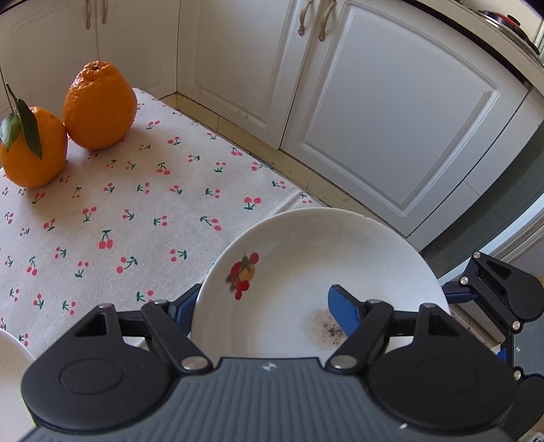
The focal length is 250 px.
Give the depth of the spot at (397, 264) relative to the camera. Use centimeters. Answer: 16.7 centimeters.
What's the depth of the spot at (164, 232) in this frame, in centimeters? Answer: 18.3 centimeters.
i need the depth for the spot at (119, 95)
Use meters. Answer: 0.188 meters.
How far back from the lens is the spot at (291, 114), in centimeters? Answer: 81.9 centimeters.
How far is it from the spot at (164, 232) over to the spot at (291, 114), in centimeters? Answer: 76.8 centimeters.
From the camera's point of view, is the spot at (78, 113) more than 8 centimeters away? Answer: Yes.
